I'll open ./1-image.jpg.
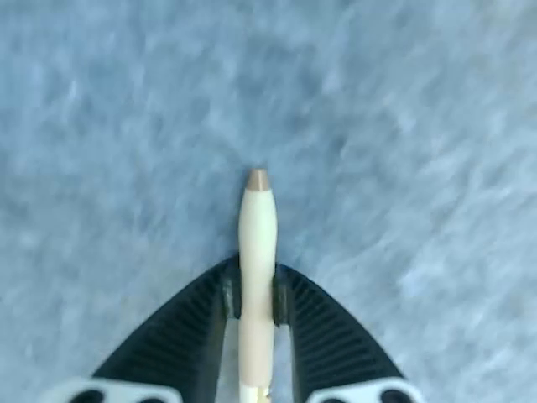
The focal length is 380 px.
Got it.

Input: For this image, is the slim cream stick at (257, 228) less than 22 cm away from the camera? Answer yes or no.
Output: Yes
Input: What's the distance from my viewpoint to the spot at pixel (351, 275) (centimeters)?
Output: 13.2 cm
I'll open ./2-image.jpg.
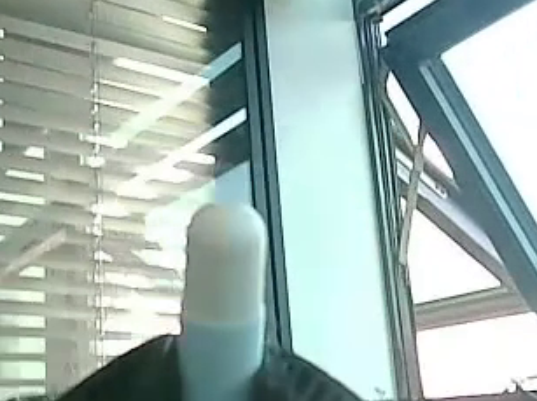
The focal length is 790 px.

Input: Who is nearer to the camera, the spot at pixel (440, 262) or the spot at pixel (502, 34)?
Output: The spot at pixel (502, 34)
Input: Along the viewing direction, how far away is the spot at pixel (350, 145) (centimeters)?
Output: 85.4 cm
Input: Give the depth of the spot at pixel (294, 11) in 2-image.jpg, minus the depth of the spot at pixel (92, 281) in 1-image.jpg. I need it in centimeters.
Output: 73.1 cm
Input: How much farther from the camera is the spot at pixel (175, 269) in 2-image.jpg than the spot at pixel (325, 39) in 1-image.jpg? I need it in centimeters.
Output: 62.0 cm
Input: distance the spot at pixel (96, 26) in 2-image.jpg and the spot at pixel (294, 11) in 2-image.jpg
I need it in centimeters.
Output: 22.6 cm
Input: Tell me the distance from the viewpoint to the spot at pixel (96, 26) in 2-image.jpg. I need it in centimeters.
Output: 75.3 cm
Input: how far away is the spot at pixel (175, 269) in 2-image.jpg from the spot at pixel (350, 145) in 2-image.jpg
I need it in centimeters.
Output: 24.9 cm
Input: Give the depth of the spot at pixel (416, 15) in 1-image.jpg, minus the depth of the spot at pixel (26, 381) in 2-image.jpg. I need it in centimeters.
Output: -52.4 cm
